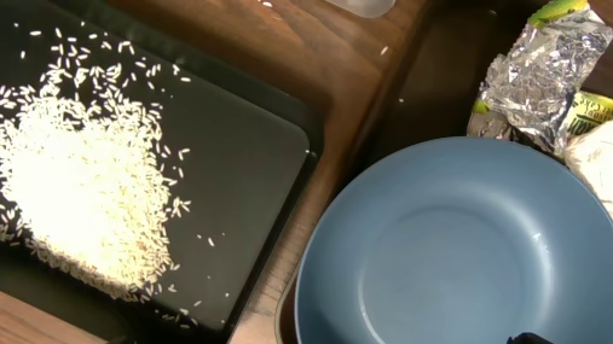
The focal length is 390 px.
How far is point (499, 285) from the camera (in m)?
0.279
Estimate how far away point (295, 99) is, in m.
0.265
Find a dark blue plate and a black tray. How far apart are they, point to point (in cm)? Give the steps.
Dark blue plate: at (466, 254), depth: about 27.7 cm
Black tray: at (248, 128), depth: about 27.1 cm
Offset across the image: about 17.6 cm
Depth offset = 27.7 - 27.1 = 0.6 cm
Total distance = sqrt(offset across the image^2 + depth offset^2) = sqrt(17.6^2 + 0.6^2) = 17.6 cm
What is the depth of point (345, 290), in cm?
27.2
